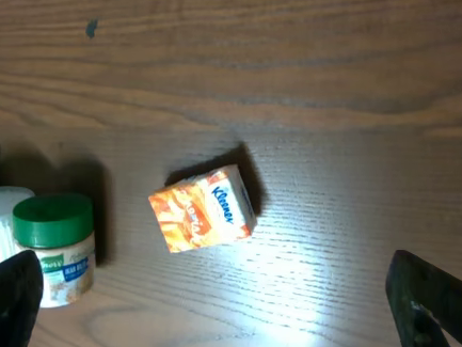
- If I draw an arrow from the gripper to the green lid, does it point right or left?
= left
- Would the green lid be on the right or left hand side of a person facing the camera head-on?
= right
